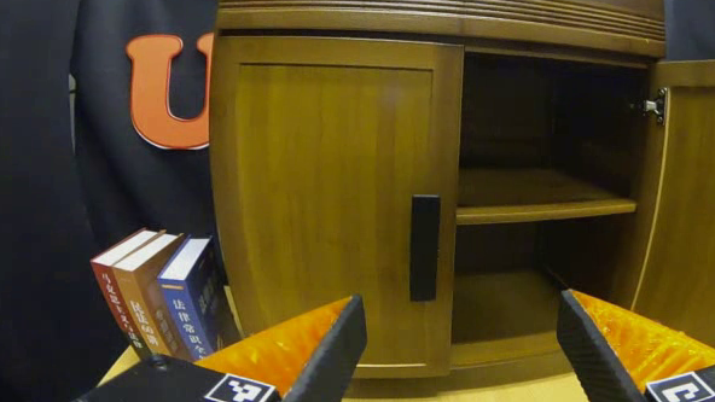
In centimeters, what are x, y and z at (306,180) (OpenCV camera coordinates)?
(-5.5, -2.3, 41.0)

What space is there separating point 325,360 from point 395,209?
30.9 cm

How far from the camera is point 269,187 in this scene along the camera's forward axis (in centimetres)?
41.3

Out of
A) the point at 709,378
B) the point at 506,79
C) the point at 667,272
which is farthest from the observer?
the point at 506,79

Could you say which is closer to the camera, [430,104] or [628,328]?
[628,328]

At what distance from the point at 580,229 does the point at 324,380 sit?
0.628 metres

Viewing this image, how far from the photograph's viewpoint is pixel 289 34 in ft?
1.184

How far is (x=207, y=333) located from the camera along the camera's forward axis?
0.489 m

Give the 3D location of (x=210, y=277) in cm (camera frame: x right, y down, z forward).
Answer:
(-23.2, 13.9, 56.3)

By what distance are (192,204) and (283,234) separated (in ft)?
1.875

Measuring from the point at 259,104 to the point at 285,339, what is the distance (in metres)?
0.311

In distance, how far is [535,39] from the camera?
0.344 metres

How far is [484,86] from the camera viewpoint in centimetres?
69.8

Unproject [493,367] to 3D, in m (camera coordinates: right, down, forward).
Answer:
(0.205, 0.339, 0.588)

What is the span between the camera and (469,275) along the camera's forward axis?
0.819 m

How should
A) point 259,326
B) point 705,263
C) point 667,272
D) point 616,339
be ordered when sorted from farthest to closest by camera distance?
point 259,326
point 667,272
point 705,263
point 616,339

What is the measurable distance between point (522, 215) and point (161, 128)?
0.816 metres

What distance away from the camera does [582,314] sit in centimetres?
12.0

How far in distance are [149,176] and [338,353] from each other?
0.910 metres

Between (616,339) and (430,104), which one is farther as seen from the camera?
(430,104)

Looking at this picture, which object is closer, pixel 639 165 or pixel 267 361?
pixel 267 361

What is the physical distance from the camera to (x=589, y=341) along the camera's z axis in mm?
105

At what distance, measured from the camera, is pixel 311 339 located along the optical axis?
130 millimetres
